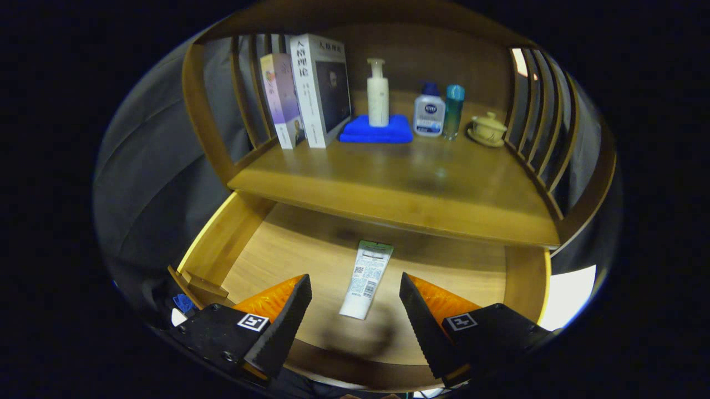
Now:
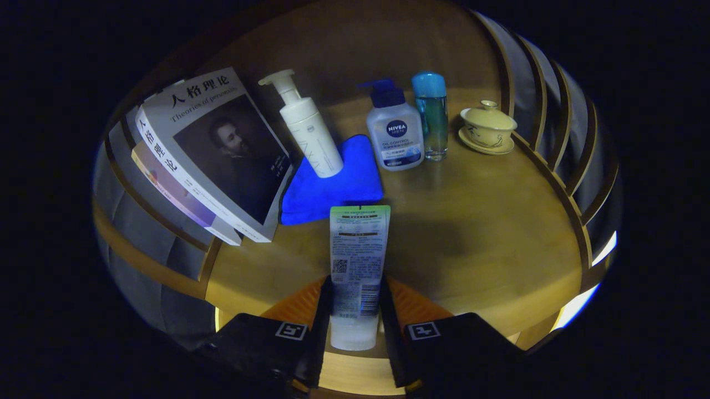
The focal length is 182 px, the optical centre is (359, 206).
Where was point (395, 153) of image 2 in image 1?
[425, 123]
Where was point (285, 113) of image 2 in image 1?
[370, 81]
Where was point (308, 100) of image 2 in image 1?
[386, 79]
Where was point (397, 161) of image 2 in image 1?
[425, 129]
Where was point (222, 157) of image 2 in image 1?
[328, 87]
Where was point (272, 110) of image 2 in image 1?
[355, 79]
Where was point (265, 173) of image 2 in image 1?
[338, 111]
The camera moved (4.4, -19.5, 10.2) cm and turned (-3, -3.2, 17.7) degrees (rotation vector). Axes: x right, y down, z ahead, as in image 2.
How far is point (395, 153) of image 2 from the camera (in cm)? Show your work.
Match in image 1: (425, 123)
Lens distortion: too large to triangulate
Depth by eye ≈ 22.8 cm
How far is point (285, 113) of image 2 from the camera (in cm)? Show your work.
Match in image 1: (370, 81)
Lens distortion: too large to triangulate
Depth by eye ≈ 20.3 cm
